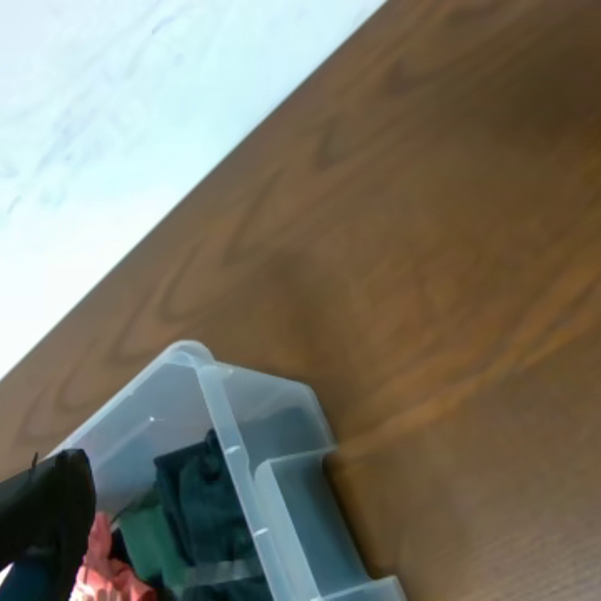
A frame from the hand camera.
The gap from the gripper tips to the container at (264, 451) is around 0.282 m.
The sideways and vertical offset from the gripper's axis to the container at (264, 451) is 0.065 m to the left and 0.171 m down.
